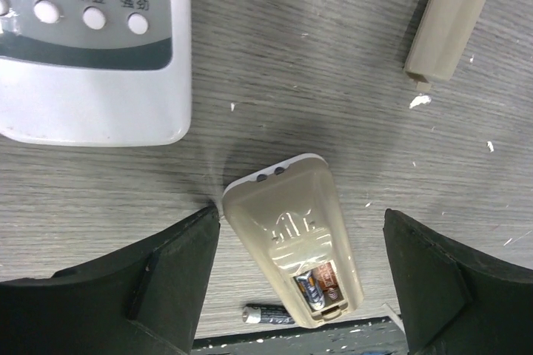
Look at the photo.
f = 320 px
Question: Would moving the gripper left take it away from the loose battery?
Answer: No

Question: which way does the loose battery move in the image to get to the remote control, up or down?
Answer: up

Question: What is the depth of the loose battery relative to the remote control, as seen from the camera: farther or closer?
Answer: farther

